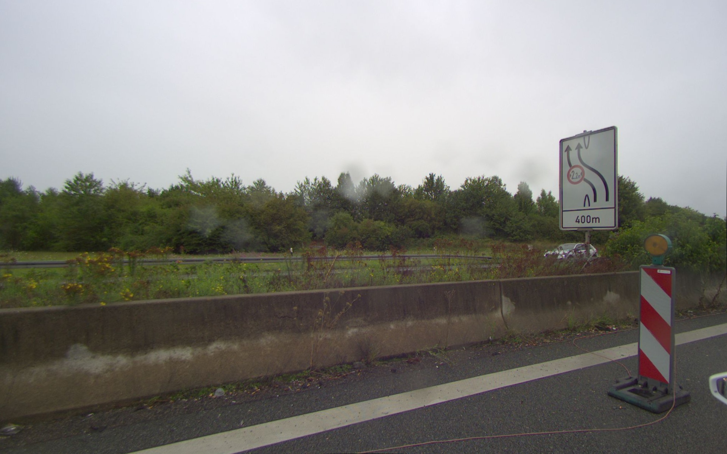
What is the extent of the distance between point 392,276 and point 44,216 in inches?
1790

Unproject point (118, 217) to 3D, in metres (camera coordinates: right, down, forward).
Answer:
(-23.40, -1.12, 35.17)

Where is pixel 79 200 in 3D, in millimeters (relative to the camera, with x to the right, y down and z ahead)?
(-26135, -2536, 34013)

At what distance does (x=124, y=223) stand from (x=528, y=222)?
56.3 m

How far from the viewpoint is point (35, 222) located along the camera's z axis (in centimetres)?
3757

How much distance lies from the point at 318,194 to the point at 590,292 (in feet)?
209

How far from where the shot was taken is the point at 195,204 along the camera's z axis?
1274 inches

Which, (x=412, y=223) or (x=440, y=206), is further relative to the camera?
(x=440, y=206)

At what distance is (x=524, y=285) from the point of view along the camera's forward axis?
5635 millimetres

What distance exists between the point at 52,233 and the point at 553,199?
46.0 meters

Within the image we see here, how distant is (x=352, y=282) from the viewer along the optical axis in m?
4.88

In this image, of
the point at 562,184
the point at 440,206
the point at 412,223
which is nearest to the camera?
the point at 562,184

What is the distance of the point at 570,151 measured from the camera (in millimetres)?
8309

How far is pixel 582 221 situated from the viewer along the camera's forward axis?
8.08 metres

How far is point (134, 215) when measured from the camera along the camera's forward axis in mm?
36339

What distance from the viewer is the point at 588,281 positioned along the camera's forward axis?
632cm

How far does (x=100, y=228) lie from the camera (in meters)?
36.6

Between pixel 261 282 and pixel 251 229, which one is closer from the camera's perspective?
pixel 261 282

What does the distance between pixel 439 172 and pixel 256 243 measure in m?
47.0

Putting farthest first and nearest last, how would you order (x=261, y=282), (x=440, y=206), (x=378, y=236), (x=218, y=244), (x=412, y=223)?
(x=440, y=206), (x=412, y=223), (x=378, y=236), (x=218, y=244), (x=261, y=282)

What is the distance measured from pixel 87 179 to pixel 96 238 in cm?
554

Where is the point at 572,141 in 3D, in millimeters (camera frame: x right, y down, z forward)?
(4602, -1890, 8315)

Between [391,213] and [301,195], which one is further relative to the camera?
[301,195]
